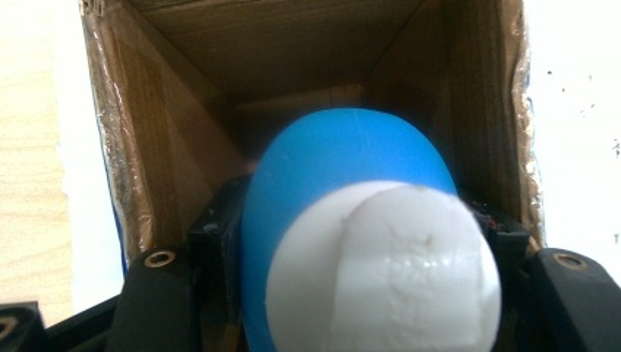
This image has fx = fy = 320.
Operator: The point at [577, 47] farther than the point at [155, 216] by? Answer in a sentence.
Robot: The extra depth of the point at [577, 47] over the point at [155, 216] is 17.2 centimetres.
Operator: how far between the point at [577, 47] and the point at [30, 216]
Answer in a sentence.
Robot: From the point at [577, 47] to the point at [30, 216] it is 44.3 centimetres.
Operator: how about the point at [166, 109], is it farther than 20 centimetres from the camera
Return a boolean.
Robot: false
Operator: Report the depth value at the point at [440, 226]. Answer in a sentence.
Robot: Relative to the camera, the point at [440, 226] sits at a depth of 5.8 centimetres.
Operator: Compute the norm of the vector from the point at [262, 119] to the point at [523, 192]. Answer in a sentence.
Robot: The direct distance between the point at [262, 119] and the point at [523, 192] works out to 18.8 centimetres.
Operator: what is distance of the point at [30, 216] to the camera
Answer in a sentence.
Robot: Along the camera's viewing axis, the point at [30, 216] is 24.7 centimetres out.
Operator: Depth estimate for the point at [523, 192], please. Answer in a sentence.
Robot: The distance from the camera to the point at [523, 192] is 7.8 centimetres.
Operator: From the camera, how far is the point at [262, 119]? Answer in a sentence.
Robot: From the lens, the point at [262, 119] is about 23.7 centimetres away.
